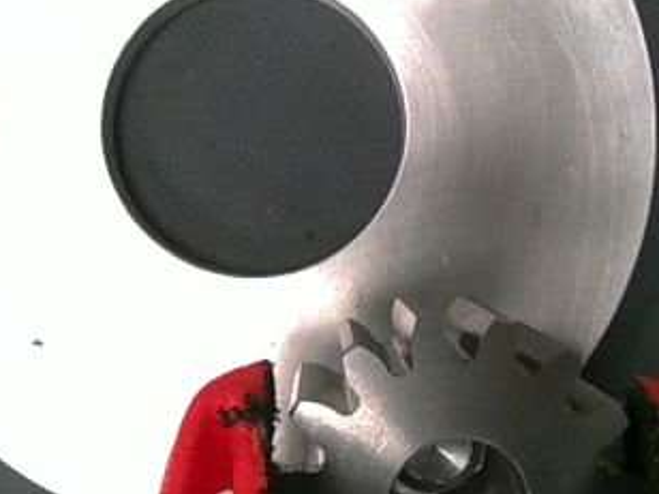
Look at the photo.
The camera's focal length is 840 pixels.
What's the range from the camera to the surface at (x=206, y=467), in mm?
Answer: Approximately 83 mm.
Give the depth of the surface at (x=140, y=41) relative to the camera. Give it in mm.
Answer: Somewhere near 139 mm.
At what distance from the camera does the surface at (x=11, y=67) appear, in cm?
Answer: Estimated at 13.6 cm.
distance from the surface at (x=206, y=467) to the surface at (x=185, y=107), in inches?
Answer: That's roughly 3.0 in.
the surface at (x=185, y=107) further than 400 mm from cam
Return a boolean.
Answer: False
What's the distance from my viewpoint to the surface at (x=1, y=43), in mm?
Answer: Roughly 136 mm from the viewpoint.
